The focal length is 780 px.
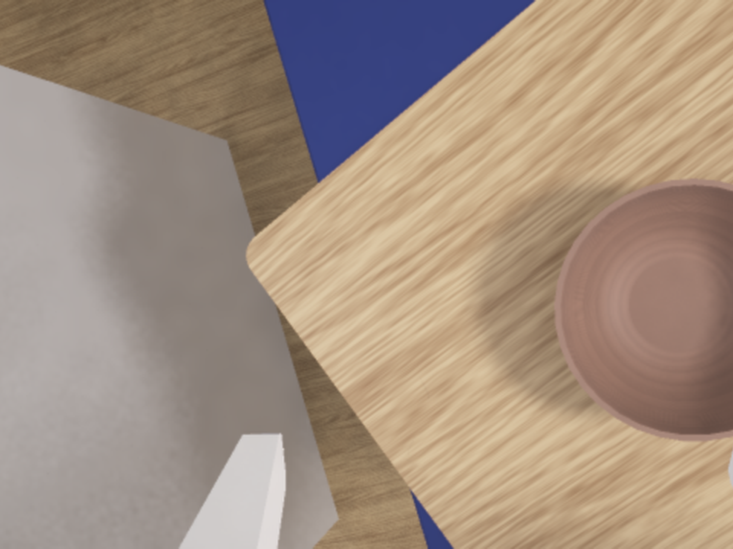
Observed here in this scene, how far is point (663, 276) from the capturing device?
0.418 m

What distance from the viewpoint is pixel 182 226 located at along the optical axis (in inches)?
40.80

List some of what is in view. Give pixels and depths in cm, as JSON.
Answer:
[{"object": "bowl", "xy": [694, 310], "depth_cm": 41.4}]

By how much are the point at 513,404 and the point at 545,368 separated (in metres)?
0.028

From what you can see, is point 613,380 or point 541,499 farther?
point 541,499

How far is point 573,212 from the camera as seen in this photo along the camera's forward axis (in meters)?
0.433

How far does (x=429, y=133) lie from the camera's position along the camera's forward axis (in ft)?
1.486

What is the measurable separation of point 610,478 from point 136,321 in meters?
0.586

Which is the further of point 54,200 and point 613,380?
point 54,200

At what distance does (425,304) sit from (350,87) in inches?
5.36

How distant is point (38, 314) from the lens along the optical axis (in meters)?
0.720

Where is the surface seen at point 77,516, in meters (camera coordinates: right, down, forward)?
(-0.250, 0.210, 0.688)

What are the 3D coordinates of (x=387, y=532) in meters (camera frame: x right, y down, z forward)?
(0.032, 0.402, 1.218)

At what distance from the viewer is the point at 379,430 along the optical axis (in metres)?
0.465

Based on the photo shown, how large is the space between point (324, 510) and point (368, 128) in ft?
2.817

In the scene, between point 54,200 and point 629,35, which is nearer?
point 629,35

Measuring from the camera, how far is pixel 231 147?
1.270 metres

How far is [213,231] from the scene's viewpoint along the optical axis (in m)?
1.120
